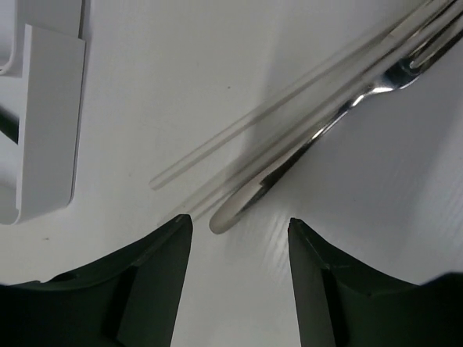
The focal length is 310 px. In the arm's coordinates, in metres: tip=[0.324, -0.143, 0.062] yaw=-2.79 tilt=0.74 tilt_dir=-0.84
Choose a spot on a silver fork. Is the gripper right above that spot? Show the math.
Silver fork: pixel (442, 30)
Going straight down, the gripper lands at: (265, 202)
Offset right in the image ≈ 0.088 m
Offset up in the image ≈ 0.094 m
Image right, in the arm's axes = (cos(yaw), sin(yaw)) = (cos(-2.79), sin(-2.79)) = (-0.939, -0.344)
Image up, in the arm's axes = (-sin(yaw), cos(yaw)) = (0.344, -0.939)
Move = offset right × image right + offset up × image up = 0.088 × (-0.939, -0.344) + 0.094 × (0.344, -0.939) = (-0.050, -0.119) m
New position = tip + move = (0.324, -0.143) + (-0.050, -0.119) = (0.274, -0.262) m
Length of the move = √((-0.050)² + (-0.119)²) = 0.129 m
Lined up (within 0.02 m)? 0.129 ≥ 0.02, so no
